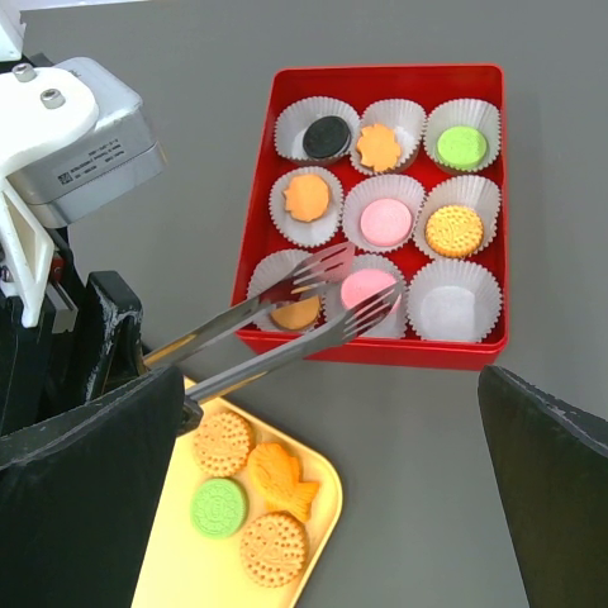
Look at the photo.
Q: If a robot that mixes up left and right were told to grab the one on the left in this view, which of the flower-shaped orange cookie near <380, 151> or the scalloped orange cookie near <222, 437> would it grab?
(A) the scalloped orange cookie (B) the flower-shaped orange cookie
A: B
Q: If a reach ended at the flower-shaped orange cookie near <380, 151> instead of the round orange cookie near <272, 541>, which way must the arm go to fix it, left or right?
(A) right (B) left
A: B
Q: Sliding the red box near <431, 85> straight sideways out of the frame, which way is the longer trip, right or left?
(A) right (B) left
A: B
